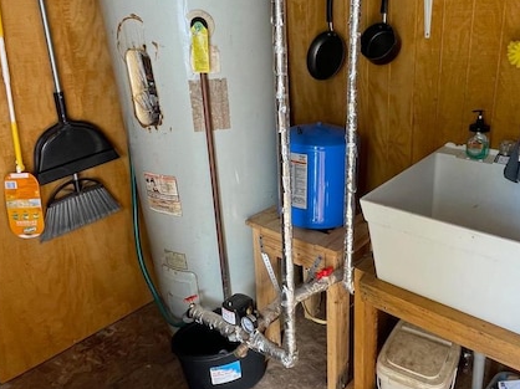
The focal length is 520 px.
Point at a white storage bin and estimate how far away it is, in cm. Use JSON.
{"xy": [417, 375], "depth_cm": 140.2}
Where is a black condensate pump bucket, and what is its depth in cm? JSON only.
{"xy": [215, 363], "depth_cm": 154.9}
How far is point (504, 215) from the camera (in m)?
1.460
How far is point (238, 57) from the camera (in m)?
1.548
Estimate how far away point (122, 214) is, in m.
1.960
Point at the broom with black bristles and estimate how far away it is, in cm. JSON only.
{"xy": [66, 132], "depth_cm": 172.6}
